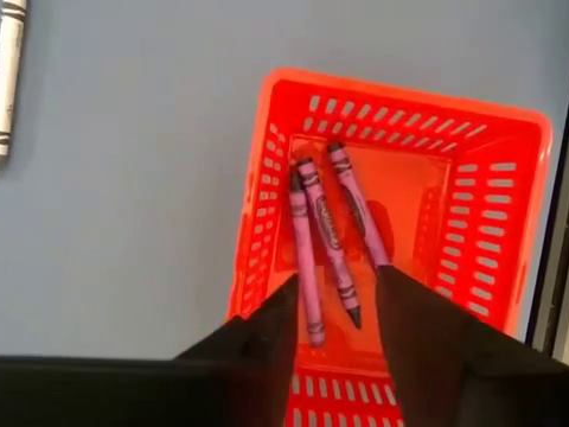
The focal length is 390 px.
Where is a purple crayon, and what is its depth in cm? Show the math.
Pixel: (306, 167)
Opposite edges: (303, 159), (359, 328)
Size in pixels = sqrt((359 - 303)**2 + (328 - 159)**2) = 178 px
Real size ~ 9.2 cm
Distance from the camera = focal length * real size / size in pixels = 390 * 9.2 / 178 = 20.2 cm
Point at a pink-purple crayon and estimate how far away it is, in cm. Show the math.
Pixel: (306, 262)
Opposite edges: (293, 171), (317, 346)
Size in pixels = sqrt((317 - 293)**2 + (346 - 171)**2) = 177 px
Real size ~ 9.2 cm
Distance from the camera = focal length * real size / size in pixels = 390 * 9.2 / 177 = 20.3 cm
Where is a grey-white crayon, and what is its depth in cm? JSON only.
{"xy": [0, 148], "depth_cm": 18.7}
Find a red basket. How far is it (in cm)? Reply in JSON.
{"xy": [448, 153], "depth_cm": 19.3}
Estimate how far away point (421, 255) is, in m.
0.202
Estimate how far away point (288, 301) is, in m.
0.080
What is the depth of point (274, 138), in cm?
15.3
